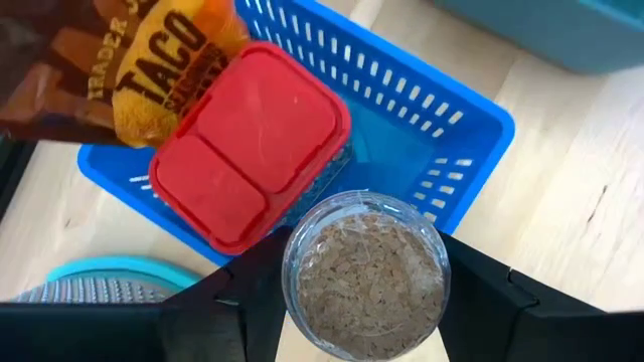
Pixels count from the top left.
Q: Judging by the image, how wide do you think the red box at (252, 146) is? Tell me briefly.
A: The red box at (252, 146) measures 6.1 centimetres across.
Q: For this image, determine the depth of the red box at (252, 146). Answer in a sentence.
A: The image puts the red box at (252, 146) at a depth of 10.3 centimetres.
Q: Length of the straight line joining the brown packet at (122, 60) and the red box at (252, 146)? Answer in a sentence.
A: distance from the brown packet at (122, 60) to the red box at (252, 146) is roughly 4.6 centimetres
Q: depth from camera for the blue tray at (442, 131)
Answer in a sentence.
A: The blue tray at (442, 131) lies at roughly 16.3 centimetres from the camera.
